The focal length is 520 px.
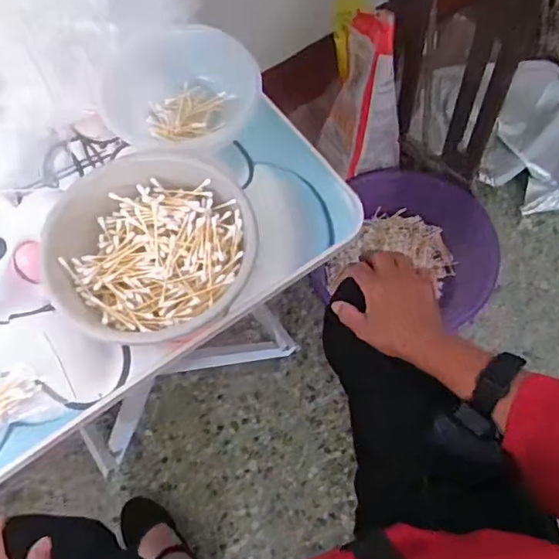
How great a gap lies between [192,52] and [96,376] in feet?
1.246

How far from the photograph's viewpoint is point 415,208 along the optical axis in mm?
1099

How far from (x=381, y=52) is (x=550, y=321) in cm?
61.1

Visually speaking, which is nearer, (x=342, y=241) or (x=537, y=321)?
(x=342, y=241)

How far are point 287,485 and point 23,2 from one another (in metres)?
0.809

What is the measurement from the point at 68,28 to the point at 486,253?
0.762m

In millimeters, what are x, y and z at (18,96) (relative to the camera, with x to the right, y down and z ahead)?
(-290, -205, 629)

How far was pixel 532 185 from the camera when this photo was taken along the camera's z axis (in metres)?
1.094

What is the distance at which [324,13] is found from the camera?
1092 mm

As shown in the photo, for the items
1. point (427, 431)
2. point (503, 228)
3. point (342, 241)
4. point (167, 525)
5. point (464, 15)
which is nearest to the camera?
point (427, 431)

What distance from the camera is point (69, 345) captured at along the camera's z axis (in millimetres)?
503

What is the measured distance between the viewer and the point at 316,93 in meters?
1.309

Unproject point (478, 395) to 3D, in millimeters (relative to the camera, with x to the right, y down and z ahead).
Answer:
(175, 102, 439)

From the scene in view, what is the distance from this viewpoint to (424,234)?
1.094 metres

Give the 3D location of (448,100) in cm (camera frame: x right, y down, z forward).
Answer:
(29.7, -31.2, 90.5)

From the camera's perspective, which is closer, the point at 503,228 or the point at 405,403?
the point at 405,403

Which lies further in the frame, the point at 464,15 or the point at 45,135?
the point at 464,15

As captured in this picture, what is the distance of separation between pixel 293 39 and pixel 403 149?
13.56 inches

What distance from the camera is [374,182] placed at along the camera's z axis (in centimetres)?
111.0

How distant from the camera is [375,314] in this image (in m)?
0.524

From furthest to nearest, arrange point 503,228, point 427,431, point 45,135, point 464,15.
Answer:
point 503,228 > point 464,15 > point 45,135 > point 427,431

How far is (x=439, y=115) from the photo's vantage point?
952mm

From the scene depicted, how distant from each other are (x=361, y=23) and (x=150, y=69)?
16.91 inches
